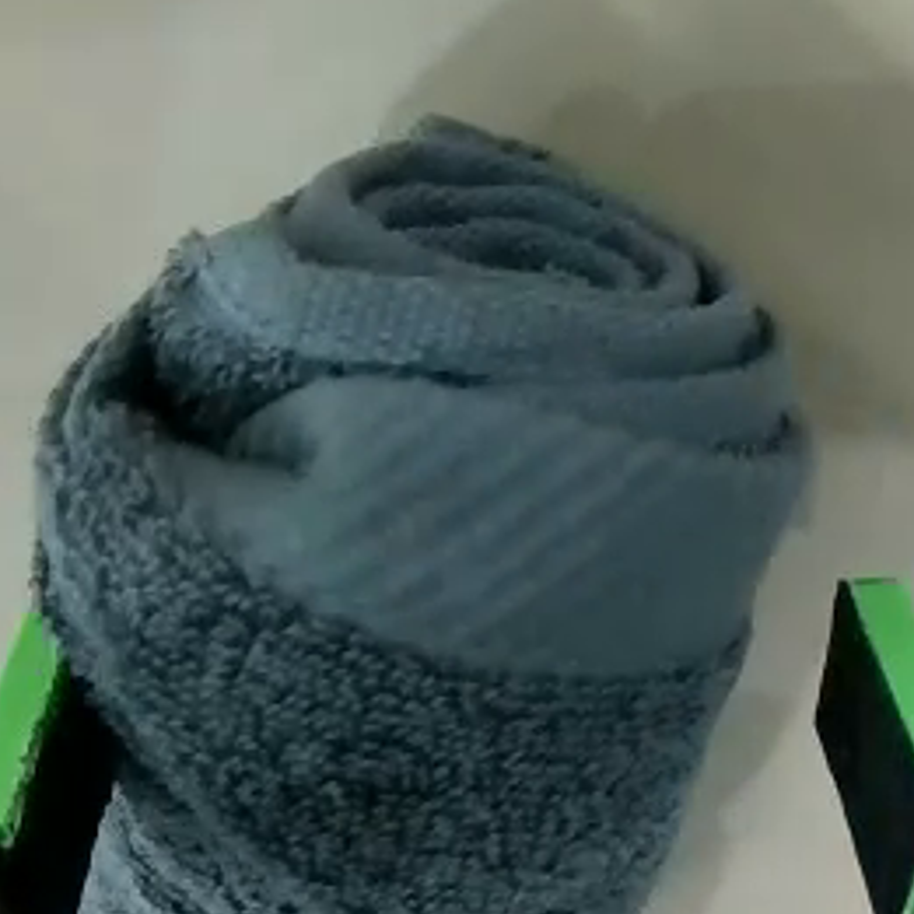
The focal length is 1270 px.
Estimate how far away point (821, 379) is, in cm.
16.0
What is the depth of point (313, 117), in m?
0.17
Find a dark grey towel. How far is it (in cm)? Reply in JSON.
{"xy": [425, 485], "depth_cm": 10.0}
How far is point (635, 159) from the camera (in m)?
0.16
